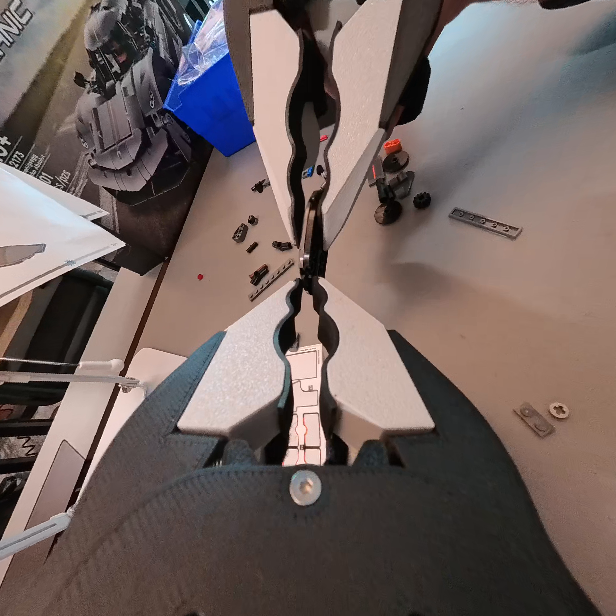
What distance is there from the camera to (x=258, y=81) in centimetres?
12.3

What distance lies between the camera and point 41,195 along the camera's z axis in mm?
222

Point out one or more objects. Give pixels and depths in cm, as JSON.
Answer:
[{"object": "long grey plate", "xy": [271, 280], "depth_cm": 27.6}, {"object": "gear", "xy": [421, 200], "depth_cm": 21.0}, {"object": "set box", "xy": [100, 116], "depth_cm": 33.5}, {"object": "blue bin", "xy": [213, 100], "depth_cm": 34.1}, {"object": "booklet", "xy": [40, 233], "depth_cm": 19.9}, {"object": "grey table", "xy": [450, 333], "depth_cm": 17.5}]

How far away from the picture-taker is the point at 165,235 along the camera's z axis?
41.5 centimetres

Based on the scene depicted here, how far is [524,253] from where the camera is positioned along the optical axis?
0.553 ft

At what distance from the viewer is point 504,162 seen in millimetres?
195

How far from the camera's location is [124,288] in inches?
18.57

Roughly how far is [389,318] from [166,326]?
0.989 feet

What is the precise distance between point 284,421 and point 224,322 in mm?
240

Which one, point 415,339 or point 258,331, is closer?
point 258,331

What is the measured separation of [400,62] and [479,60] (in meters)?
0.222

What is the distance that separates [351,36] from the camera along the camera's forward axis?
10.5cm

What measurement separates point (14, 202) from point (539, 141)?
40.1 centimetres

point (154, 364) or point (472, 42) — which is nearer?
point (472, 42)

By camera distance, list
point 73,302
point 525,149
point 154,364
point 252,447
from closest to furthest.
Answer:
point 252,447
point 525,149
point 154,364
point 73,302

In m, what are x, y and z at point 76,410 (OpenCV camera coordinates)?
(-0.366, 0.162, 0.409)

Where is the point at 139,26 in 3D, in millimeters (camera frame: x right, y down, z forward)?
(-236, -394, 362)

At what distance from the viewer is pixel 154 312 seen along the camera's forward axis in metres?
0.385
